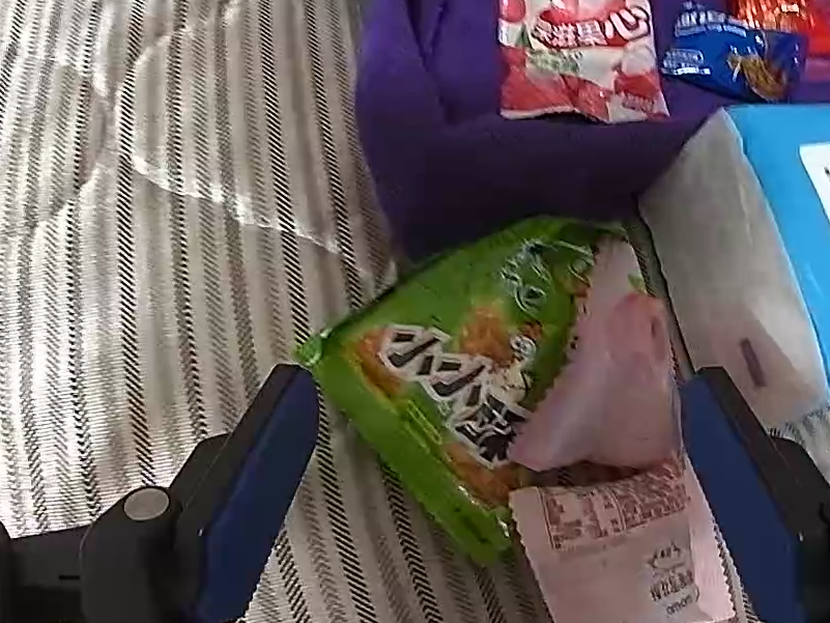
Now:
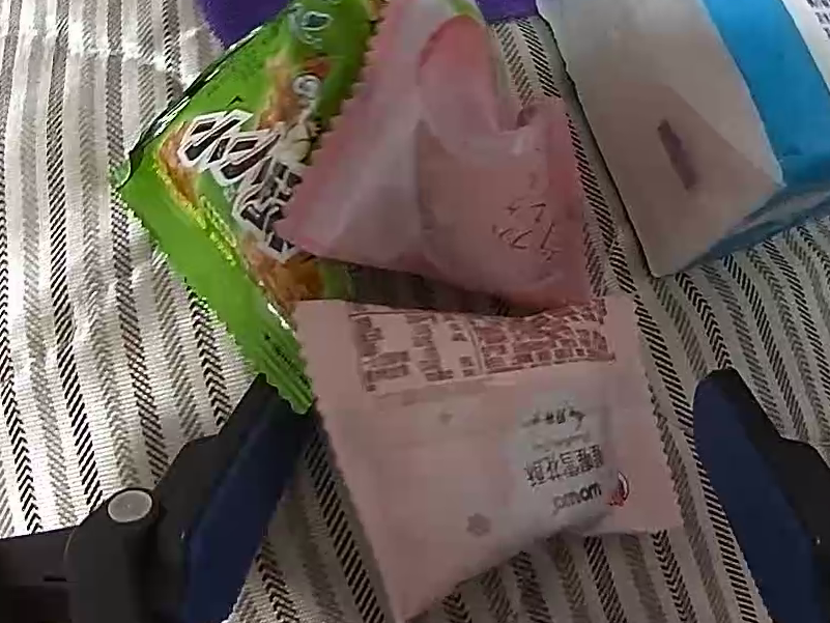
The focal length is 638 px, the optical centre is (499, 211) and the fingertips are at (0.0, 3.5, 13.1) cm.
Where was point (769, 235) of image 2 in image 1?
[807, 415]
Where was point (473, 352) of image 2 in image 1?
[618, 515]
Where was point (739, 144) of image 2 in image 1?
[801, 368]
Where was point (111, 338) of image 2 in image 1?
[315, 500]
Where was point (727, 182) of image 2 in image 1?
[787, 390]
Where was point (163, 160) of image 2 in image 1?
[358, 354]
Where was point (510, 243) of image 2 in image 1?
[643, 440]
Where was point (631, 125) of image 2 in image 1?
[715, 331]
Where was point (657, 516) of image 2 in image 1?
[719, 611]
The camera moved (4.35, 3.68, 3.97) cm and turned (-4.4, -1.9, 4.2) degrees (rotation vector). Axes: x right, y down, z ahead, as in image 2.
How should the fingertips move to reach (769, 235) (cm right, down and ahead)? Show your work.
Match in image 1: (807, 415)
Lens distortion: too large to triangulate
Depth ≈ 15.7 cm
Right of the camera ≈ 7.1 cm
Down from the camera ≈ 0.6 cm
Offset = (right, down, depth) - fingertips = (7.1, 0.6, 15.7) - (0.0, 3.5, 13.1) = (7.1, -2.9, 2.6) cm
Would the fingertips close on that exact spot? no
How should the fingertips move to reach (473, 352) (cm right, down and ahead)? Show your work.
Match in image 1: (618, 515)
Lens distortion: too large to triangulate
Depth ≈ 10.7 cm
Right of the camera = (x - centre x) × depth / focal length = (473 - 499) × 10.7 / 638 = -0.4 cm
Down from the camera = (y - centre y) × depth / focal length = (352 - 211) × 10.7 / 638 = 2.4 cm
Offset = (right, down, depth) - fingertips = (-0.4, 2.4, 10.7) - (0.0, 3.5, 13.1) = (-0.4, -1.1, -2.4) cm
Would the fingertips close on that exact spot? maybe
